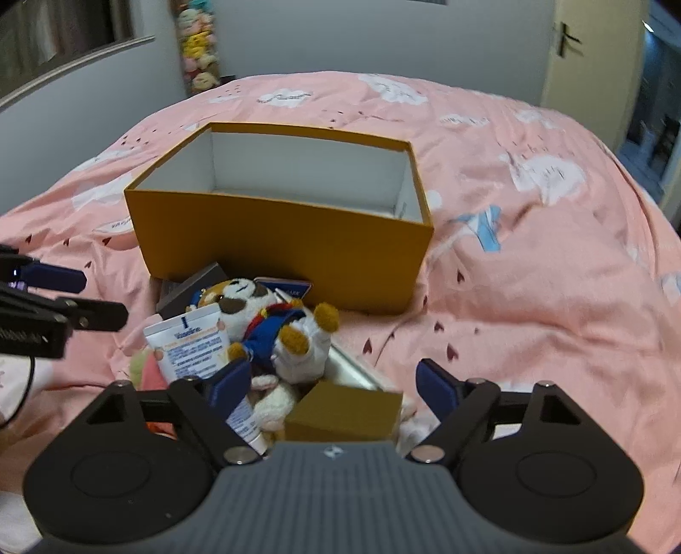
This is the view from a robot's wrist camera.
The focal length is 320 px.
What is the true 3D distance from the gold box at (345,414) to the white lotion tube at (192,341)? About 11 cm.
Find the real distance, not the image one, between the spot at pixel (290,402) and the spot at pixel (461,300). I'd say 20 cm.
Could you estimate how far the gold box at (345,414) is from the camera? Close to 17 cm.
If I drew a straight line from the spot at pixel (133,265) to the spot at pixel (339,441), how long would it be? Just about 34 cm.
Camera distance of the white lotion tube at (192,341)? Close to 20 cm.
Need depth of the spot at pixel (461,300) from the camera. Maybe 31 cm.
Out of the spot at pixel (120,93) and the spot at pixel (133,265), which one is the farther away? It's the spot at pixel (120,93).
